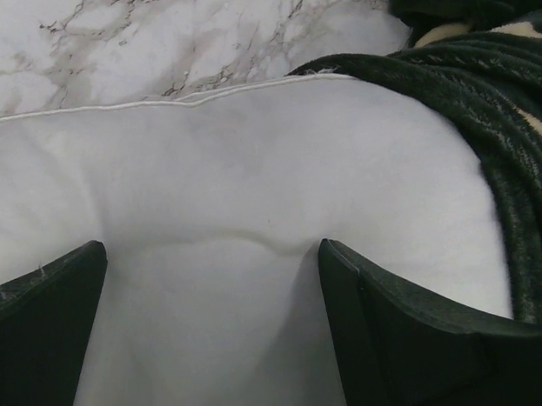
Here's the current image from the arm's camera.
Q: Distance of the white cloth @ x=212, y=258 from the gripper fingertips? In centimeters, please. Answer in JSON.
A: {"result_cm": 0.5}
